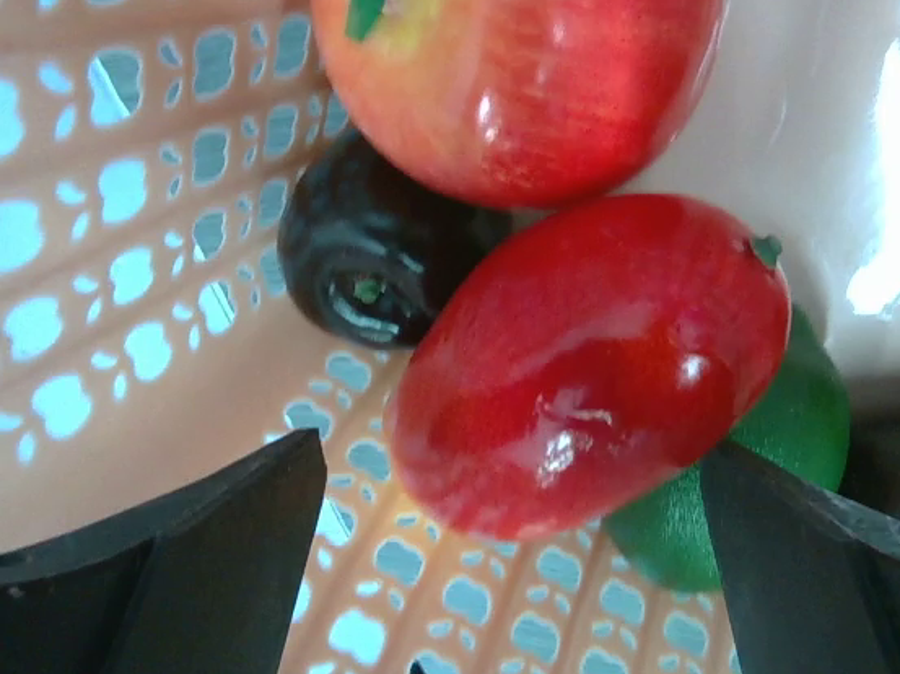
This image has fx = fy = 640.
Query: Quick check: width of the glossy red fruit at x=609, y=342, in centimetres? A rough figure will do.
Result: 6
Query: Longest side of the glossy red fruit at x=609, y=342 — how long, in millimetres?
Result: 88
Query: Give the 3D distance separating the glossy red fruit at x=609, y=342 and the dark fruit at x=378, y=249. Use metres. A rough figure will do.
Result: 0.07
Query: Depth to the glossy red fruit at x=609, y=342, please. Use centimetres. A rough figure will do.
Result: 12
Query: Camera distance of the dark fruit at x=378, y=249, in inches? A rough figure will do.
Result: 6
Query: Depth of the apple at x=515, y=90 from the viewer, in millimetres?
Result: 110
